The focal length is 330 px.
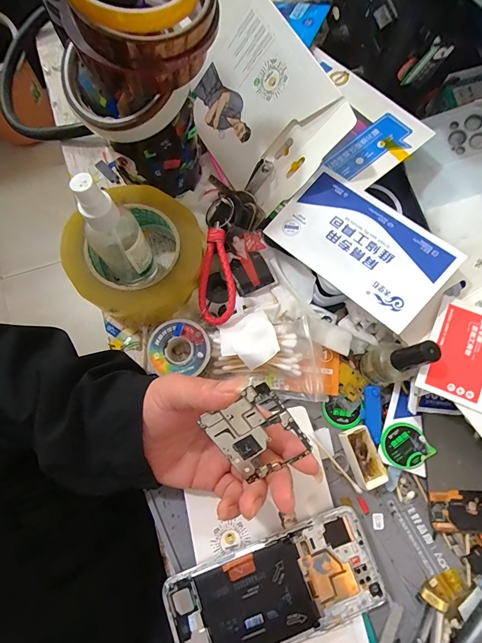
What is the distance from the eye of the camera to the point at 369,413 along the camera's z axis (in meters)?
0.29

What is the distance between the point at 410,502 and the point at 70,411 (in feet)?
0.95

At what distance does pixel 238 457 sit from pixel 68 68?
1.166 ft

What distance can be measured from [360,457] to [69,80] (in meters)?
0.44

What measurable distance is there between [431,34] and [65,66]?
0.30m

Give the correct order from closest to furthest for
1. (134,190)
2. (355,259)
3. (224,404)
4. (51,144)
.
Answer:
(224,404) → (355,259) → (134,190) → (51,144)

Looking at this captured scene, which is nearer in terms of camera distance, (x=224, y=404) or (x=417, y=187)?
(x=224, y=404)

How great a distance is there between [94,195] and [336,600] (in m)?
0.35

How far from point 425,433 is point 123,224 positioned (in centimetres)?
30.8

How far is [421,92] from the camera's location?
0.32 m

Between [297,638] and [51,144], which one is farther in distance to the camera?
[51,144]

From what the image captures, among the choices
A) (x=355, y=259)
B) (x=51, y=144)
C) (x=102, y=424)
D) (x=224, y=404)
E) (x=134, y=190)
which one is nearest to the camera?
(x=224, y=404)

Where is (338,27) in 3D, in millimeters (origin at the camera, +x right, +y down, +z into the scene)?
(109, -332, 370)

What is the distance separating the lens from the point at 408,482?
0.29m

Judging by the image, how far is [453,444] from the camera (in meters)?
0.28

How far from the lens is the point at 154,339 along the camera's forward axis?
289 millimetres

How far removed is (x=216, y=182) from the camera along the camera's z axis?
0.32 meters

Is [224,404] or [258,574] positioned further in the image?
[258,574]

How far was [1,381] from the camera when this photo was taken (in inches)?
10.58

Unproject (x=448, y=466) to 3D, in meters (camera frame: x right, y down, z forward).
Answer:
(0.177, 0.124, 0.280)

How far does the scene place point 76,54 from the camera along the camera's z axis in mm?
287

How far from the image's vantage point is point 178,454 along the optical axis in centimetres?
25.7

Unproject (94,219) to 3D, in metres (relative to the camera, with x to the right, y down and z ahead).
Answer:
(-0.096, -0.067, 0.215)
